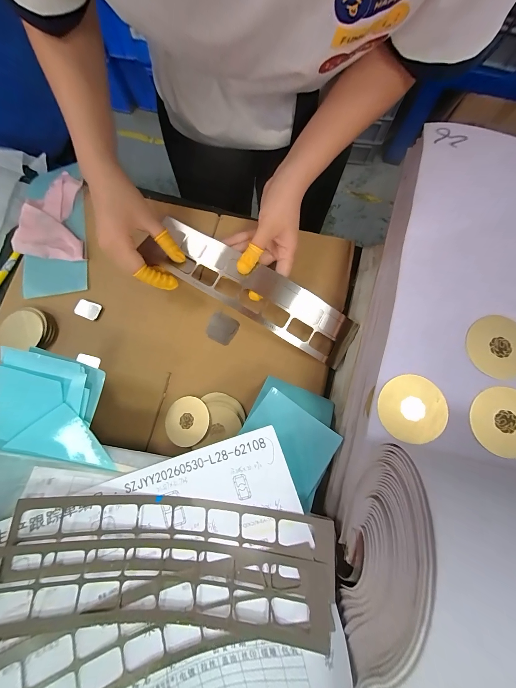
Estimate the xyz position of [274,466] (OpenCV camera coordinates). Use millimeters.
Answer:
(16, 113, 240)

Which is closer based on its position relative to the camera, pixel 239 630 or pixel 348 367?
pixel 239 630

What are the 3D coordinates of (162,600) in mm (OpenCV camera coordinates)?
(-90, 242, 244)

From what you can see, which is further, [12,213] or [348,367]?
[12,213]

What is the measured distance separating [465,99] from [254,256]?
144.5 cm

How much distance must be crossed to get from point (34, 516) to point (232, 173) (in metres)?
0.634

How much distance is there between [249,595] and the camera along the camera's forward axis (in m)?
0.233

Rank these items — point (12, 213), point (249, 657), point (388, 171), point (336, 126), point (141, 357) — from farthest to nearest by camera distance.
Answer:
point (388, 171)
point (12, 213)
point (141, 357)
point (336, 126)
point (249, 657)

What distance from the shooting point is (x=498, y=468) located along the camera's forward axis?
0.964ft

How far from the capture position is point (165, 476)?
266 mm

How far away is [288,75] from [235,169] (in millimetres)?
320

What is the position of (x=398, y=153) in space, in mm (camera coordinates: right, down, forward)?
(683, -929, 1263)

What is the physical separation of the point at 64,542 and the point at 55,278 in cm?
33.3

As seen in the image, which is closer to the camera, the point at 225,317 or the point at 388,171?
the point at 225,317

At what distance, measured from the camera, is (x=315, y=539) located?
0.733 feet

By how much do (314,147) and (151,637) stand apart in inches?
20.39

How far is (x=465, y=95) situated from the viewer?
105.7cm

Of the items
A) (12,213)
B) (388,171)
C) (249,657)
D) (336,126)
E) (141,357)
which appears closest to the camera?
(249,657)

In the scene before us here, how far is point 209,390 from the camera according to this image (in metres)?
0.343

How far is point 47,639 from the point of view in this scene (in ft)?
0.731

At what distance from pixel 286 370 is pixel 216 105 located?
37.5 cm

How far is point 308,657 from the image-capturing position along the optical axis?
213 mm

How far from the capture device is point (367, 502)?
0.195 metres
